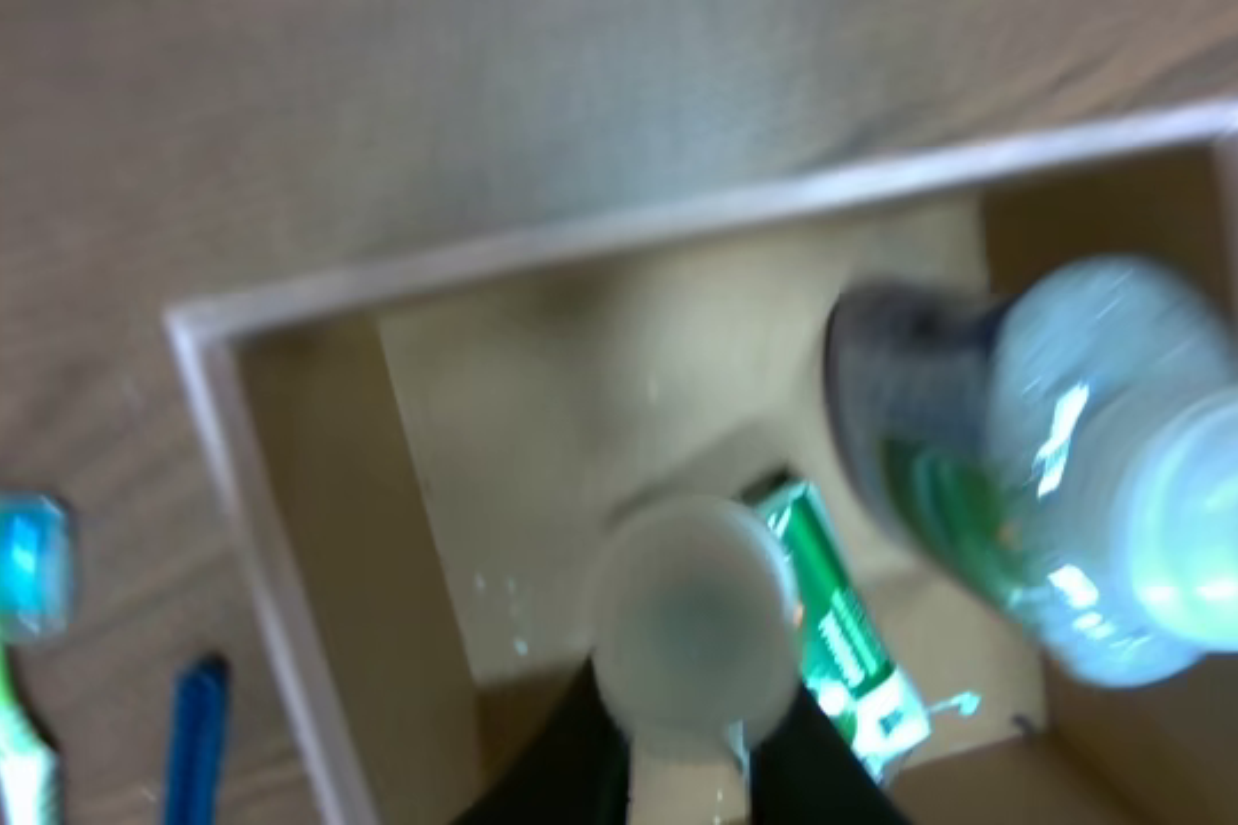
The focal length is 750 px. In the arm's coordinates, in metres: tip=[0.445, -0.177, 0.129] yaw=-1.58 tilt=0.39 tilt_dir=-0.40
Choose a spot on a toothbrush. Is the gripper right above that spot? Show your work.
Toothbrush: at (10, 576)
Spot straight below the gripper: (626, 482)
Gap right in the picture: about -0.166 m
Gap up in the picture: about -0.022 m
Picture right, in the arm's axes = (cos(yaw), sin(yaw)) = (cos(-1.58), sin(-1.58)) = (-0.009, -1.000)
Picture up, in the arm's axes = (-sin(yaw), cos(yaw)) = (1.000, -0.009)
Move = gap right * picture right + gap up * picture up = -0.166 * (-0.009, -1.000) + (-0.022) * (1.000, -0.009) = (-0.021, 0.166) m
New position = tip + move = (0.445, -0.177) + (-0.021, 0.166) = (0.424, -0.011) m
Length of the move = sqrt((-0.021)^2 + 0.166^2) = 0.167 m
Lined up (within 0.02 m)? 0.167 >= 0.02, so no
